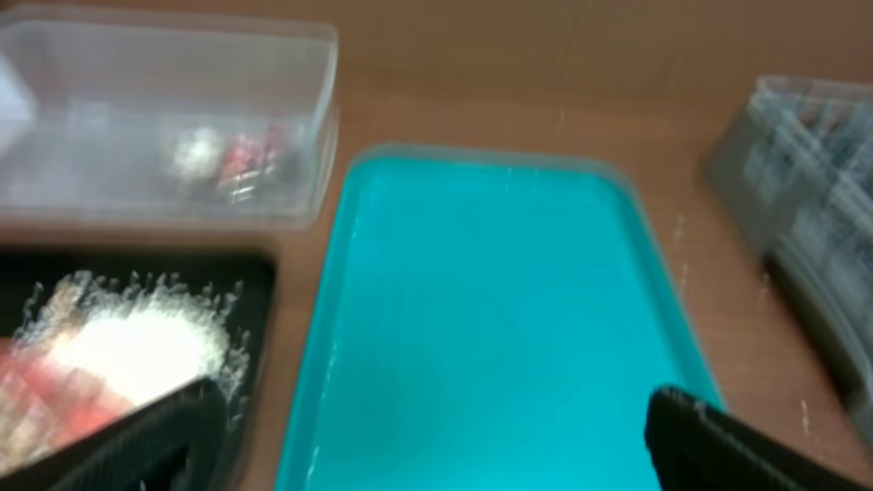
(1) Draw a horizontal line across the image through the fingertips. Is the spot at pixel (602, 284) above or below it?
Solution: above
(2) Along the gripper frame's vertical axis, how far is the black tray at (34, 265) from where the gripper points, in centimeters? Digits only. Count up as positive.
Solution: -9.7
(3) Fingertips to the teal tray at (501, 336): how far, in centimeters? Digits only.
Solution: 26.9
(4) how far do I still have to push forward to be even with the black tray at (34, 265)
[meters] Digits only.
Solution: 0.238
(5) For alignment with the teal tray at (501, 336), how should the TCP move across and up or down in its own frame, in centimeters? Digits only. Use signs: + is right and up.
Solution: [5.1, -15.0]
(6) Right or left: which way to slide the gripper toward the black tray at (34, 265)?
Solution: left
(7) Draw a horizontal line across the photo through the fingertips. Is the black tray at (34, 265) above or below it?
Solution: above
